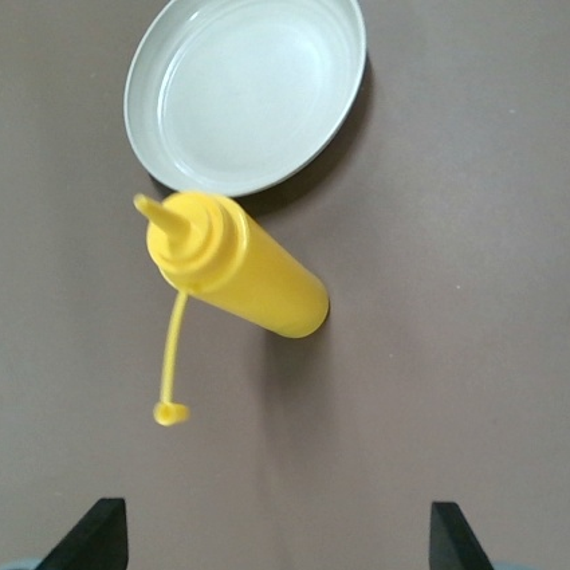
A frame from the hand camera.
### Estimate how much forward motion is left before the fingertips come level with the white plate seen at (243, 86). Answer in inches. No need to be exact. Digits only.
11

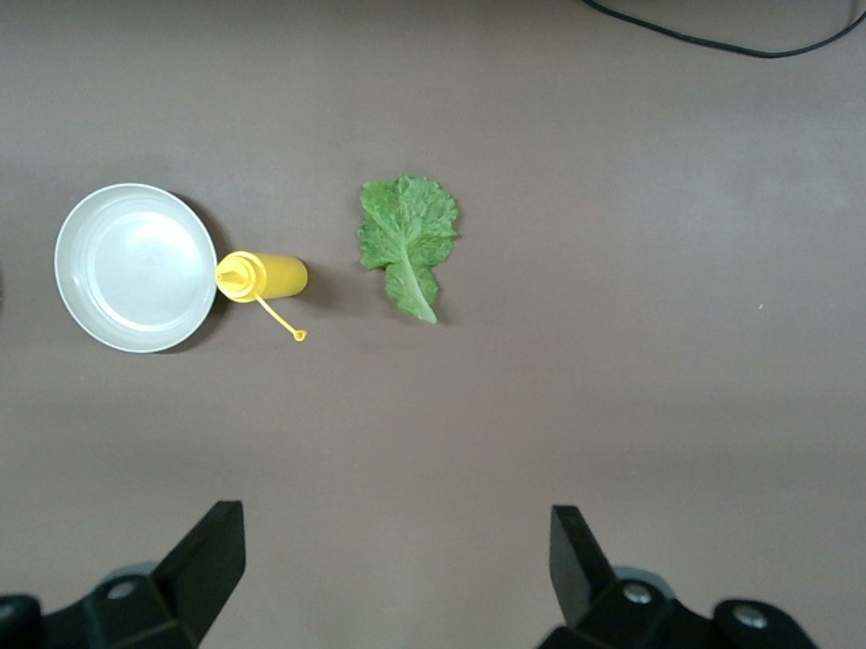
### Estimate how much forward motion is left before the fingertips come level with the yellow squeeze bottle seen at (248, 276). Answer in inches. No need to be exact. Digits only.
13

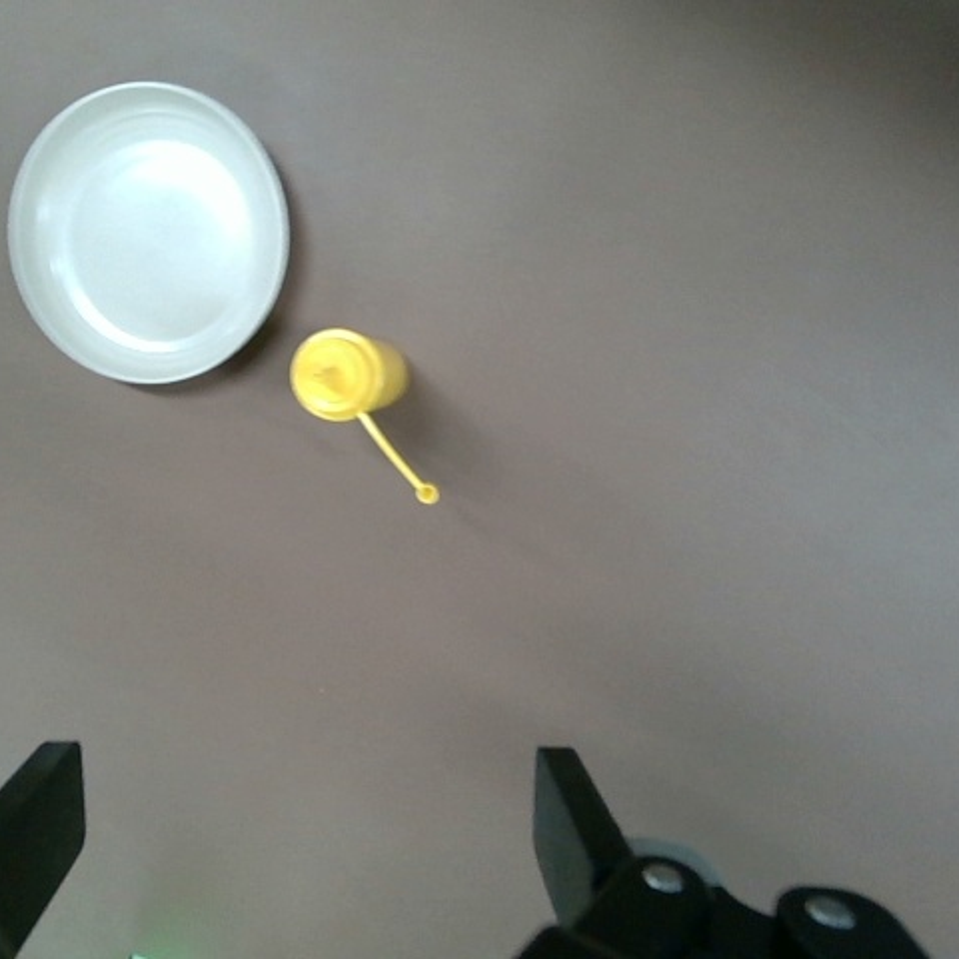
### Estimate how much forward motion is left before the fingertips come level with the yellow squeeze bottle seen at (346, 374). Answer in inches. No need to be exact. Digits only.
9

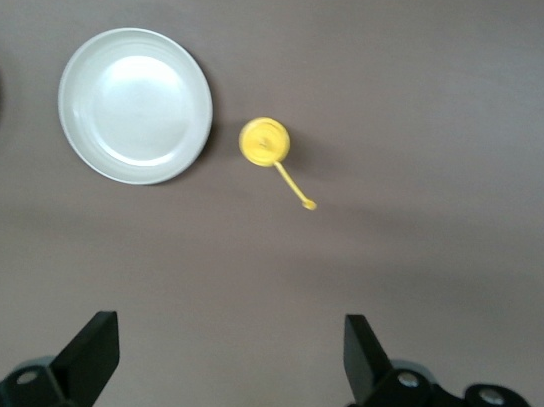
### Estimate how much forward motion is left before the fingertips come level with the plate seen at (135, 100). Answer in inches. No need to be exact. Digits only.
15

